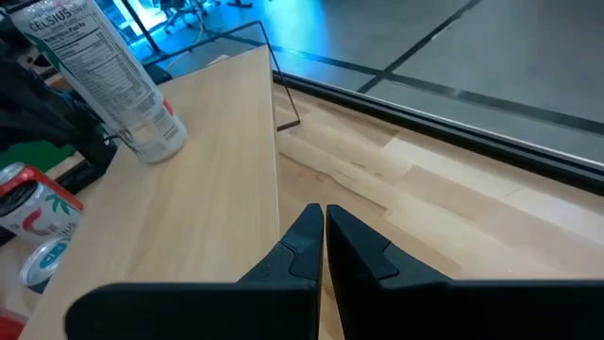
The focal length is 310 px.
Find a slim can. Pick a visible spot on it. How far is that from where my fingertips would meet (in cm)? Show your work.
Where the fingertips would meet: pixel (329, 218), depth ≈ 10.9 cm
Slim can: pixel (41, 215), depth ≈ 33.1 cm
Forward = object depth - fingertip depth = 33.1 - 10.9 = 22.2 cm
Right of the fingertips ≈ -29.3 cm
Down from the fingertips ≈ 3.6 cm
Total distance = sqrt(forward^2 + right^2 + down^2) = sqrt(22.2^2 + (-29.3)^2 + 3.6^2) = 36.9 cm
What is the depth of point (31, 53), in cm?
29.0
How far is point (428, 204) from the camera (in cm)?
33.6
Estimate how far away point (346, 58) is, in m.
2.276
